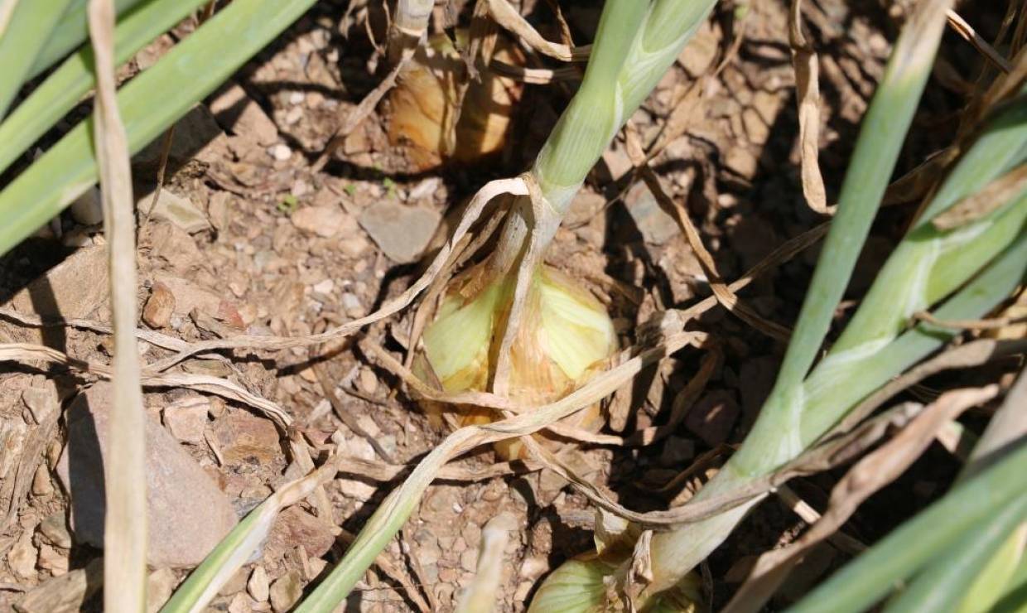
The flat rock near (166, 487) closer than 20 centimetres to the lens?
No.
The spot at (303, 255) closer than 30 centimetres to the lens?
No.
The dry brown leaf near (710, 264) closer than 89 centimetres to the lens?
Yes.
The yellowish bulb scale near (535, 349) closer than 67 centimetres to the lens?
Yes.
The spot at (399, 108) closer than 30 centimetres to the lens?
No.
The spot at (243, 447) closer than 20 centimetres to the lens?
No.
